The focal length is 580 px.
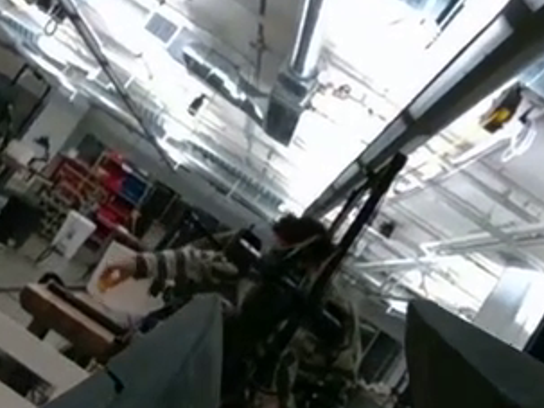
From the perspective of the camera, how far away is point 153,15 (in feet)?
17.806

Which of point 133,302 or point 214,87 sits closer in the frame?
point 133,302

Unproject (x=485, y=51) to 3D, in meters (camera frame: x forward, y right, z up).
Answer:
(2.320, 0.844, 0.602)

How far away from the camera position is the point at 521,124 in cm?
417.9

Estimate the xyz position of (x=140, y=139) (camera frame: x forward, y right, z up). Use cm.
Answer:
(565.1, -127.0, 62.1)

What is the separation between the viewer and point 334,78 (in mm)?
4889

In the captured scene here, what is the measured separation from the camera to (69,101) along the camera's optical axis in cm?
549.5

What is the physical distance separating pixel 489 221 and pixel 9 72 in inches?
181.85

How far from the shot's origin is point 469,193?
545.2cm

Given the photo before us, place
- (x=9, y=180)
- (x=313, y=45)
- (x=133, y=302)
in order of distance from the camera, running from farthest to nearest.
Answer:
(x=9, y=180), (x=313, y=45), (x=133, y=302)

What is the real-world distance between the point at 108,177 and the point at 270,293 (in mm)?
4962

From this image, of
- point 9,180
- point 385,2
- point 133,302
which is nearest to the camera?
point 133,302

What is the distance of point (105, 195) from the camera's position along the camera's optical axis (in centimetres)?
542.1

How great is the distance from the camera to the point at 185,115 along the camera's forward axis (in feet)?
18.503

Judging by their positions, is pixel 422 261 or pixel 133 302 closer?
pixel 133 302

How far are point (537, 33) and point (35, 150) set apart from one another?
4.555m

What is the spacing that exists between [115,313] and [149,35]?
3.907 m

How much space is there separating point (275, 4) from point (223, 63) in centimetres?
105.9

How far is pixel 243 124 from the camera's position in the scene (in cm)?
570.1

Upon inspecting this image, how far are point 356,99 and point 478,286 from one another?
7.397ft

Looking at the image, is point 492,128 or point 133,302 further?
point 492,128

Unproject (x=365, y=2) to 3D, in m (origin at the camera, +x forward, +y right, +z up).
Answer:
(3.611, 0.571, 1.230)

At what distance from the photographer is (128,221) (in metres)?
5.426
